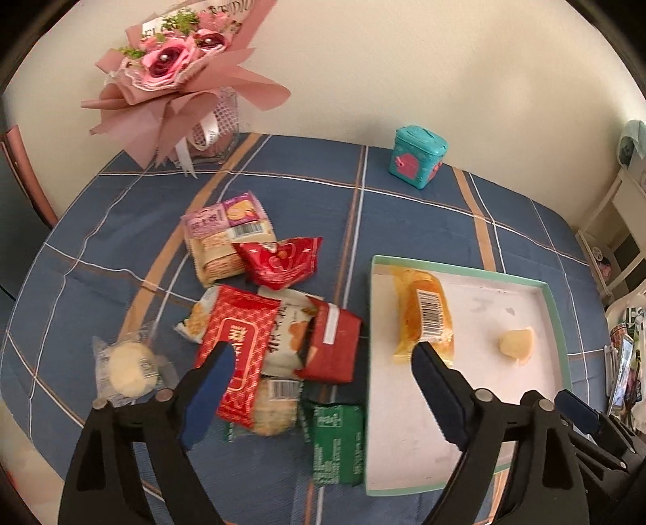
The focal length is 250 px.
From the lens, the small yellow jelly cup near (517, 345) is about 20.7 cm away.
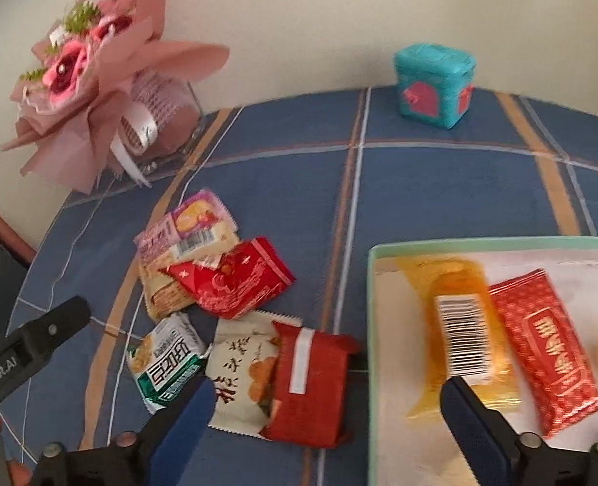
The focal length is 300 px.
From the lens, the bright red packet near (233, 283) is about 18.5 cm away.
